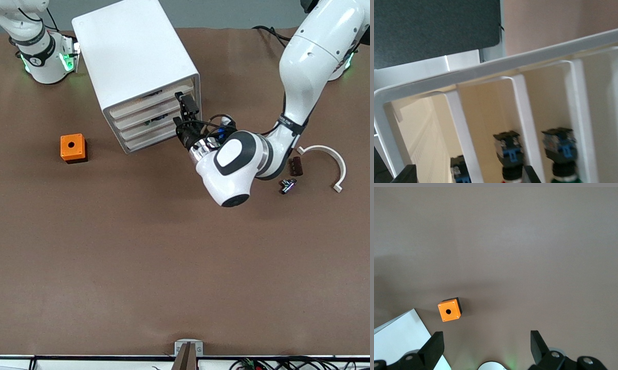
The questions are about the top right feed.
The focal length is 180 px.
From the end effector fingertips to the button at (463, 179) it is 5.4cm.
